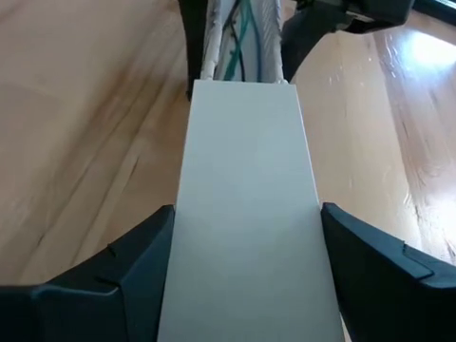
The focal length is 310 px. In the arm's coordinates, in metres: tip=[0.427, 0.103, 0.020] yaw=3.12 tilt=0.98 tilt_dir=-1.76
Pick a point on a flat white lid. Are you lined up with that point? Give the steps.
Flat white lid: at (246, 190)
Where the gripper would land if lowered vertically: (257, 223)
Error right in the image ≈ -0.007 m
Error up in the image ≈ 0.006 m
Image right, in the arm's axes = (cos(yaw), sin(yaw)) = (cos(3.12), sin(3.12)) = (-1.000, 0.022)
Image up, in the arm's axes = (-sin(yaw), cos(yaw)) = (-0.022, -1.000)
Move = error right · image right + error up · image up = -0.007 · (-1.000, 0.022) + 0.006 · (-0.022, -1.000) = (0.007, -0.006) m
Target = tip + move = (0.427, 0.103) + (0.007, -0.006) = (0.434, 0.097) m
Length of the move = √(0.007² + (-0.006)²) = 0.009 m
Lined up (within 0.02 m)? 0.009 < 0.02, so yes
